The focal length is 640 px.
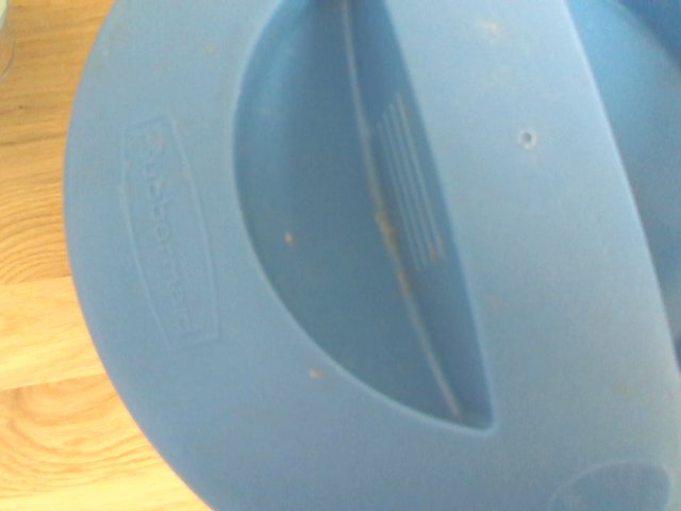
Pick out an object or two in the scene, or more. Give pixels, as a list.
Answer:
- blue lid (350, 245)

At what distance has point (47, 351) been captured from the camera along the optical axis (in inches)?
11.45

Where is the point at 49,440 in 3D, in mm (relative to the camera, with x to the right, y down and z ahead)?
(-127, 80, 285)

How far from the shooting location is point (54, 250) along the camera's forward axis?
29.8cm

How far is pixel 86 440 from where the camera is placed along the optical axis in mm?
287

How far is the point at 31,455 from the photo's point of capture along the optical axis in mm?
283

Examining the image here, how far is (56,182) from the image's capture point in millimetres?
304

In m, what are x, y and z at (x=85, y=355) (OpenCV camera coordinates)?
(-0.114, 0.044, 0.292)

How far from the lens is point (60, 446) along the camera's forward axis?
0.934ft

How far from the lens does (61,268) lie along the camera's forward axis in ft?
0.97

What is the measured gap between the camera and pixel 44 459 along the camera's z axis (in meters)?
0.28
